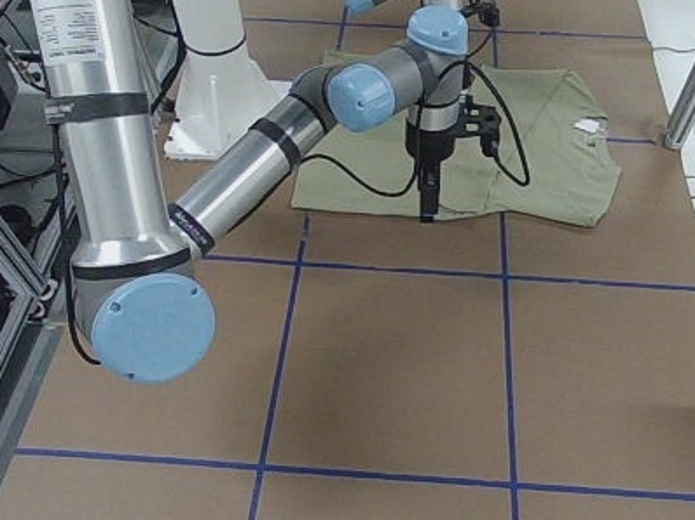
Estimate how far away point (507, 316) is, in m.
1.182
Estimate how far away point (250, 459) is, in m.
1.026
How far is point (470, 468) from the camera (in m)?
1.018
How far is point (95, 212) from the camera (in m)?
0.617
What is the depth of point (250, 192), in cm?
83.3
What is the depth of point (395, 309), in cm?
119.0
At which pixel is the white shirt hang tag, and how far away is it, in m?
(585, 124), 1.473 m
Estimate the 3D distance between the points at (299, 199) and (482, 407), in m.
0.569
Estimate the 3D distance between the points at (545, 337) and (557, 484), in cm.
26.7
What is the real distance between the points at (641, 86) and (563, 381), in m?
0.851
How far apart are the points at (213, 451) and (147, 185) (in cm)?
54.5
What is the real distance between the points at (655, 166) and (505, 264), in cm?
44.4
